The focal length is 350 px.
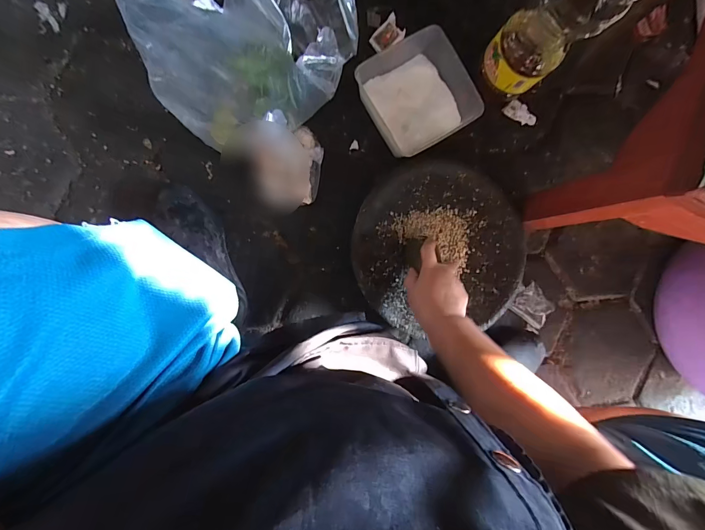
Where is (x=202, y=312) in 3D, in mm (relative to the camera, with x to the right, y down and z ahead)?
(-133, 42, 312)

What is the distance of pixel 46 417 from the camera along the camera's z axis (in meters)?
0.210

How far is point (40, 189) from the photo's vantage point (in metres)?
0.564

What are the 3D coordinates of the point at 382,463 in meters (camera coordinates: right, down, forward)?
(0.014, 0.092, 0.162)

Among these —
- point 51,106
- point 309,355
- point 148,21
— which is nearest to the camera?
point 309,355

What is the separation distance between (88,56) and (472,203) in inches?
26.85

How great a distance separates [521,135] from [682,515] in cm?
61.5

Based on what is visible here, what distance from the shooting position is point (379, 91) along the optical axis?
61.4 centimetres

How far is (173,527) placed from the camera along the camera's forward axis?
0.485 feet

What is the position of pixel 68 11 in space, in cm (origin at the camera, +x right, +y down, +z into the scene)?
(-45.9, -40.9, 56.7)

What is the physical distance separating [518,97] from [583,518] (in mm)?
659

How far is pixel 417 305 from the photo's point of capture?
1.586 ft

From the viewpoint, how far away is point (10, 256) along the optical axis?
20.9 centimetres

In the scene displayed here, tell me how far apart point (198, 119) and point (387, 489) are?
20.91 inches

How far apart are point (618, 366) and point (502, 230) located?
39.1 cm

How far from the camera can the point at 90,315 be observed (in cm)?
23.9

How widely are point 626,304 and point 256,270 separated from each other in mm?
723

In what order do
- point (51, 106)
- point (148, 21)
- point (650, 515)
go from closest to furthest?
point (650, 515)
point (148, 21)
point (51, 106)

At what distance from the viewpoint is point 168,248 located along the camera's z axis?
1.060 feet

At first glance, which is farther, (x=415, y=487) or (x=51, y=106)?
(x=51, y=106)

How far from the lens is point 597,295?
2.271ft

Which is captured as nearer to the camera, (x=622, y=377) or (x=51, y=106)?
(x=51, y=106)

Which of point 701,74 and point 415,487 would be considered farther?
point 701,74
